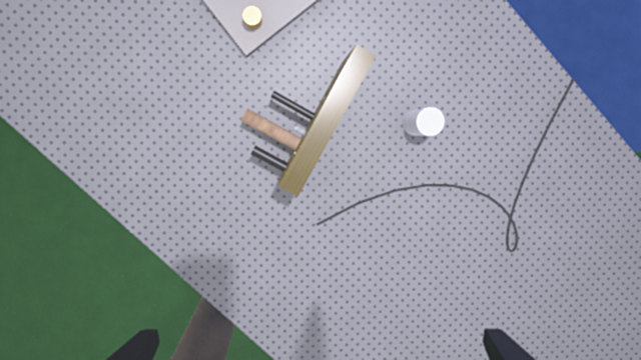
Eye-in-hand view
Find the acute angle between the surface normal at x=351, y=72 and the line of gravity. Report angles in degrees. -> About 0 deg
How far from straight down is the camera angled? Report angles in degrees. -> About 8 deg
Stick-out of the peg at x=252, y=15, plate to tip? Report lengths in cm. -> About 2.4 centimetres
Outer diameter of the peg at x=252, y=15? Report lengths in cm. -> About 1.9 centimetres
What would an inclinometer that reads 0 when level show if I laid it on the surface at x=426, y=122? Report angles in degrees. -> About 0 deg
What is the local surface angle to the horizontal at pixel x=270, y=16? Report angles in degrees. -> About 0 deg
